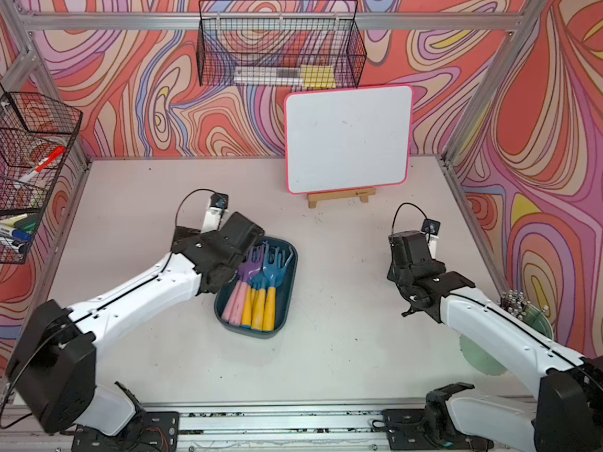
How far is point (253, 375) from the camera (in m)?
0.818
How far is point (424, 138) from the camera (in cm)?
122.9
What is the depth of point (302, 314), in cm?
90.7
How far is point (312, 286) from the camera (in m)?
0.946
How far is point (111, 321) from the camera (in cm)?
45.9
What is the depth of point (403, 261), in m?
0.699
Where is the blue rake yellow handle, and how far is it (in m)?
(275, 270), 0.908 m
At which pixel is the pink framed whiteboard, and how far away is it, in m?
(345, 138), 1.036 m
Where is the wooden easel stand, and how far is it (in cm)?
(312, 198), 107.8 cm
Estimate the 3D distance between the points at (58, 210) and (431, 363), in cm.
105.2
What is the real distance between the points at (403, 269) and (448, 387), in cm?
22.5
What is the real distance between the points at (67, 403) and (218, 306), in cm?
44.6
